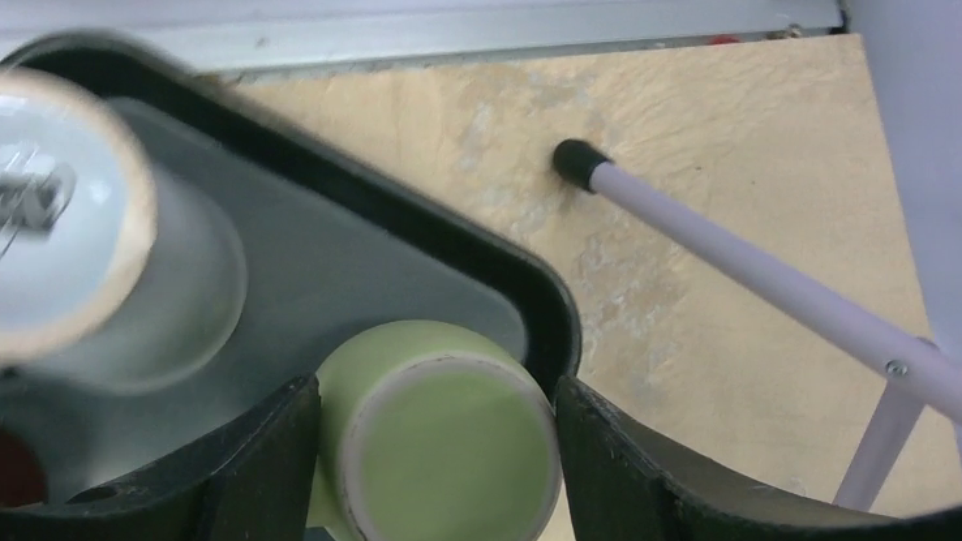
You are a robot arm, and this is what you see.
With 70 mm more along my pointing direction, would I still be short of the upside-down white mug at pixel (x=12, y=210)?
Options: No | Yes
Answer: No
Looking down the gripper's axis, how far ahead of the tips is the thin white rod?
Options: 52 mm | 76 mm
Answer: 52 mm
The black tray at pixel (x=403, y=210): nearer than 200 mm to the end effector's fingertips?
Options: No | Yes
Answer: Yes
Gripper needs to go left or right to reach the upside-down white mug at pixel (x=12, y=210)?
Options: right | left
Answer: left
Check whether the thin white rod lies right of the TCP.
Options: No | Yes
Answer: Yes
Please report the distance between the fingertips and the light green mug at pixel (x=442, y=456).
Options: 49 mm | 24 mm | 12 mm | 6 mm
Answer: 24 mm
